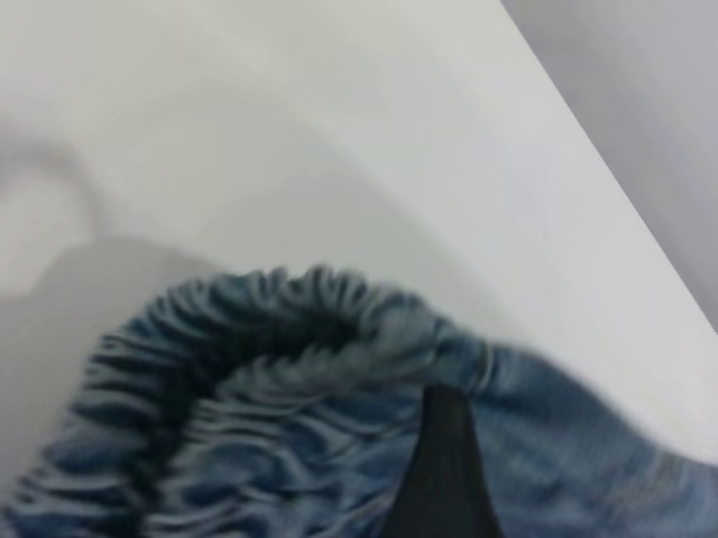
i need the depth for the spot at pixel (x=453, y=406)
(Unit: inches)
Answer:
Around 4.5 inches.
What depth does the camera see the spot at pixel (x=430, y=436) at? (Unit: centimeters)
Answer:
Around 10.4 centimeters.
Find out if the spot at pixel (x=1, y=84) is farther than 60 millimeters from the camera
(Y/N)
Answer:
Y.
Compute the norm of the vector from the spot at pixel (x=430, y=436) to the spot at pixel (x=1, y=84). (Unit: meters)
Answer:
Around 0.102 meters.
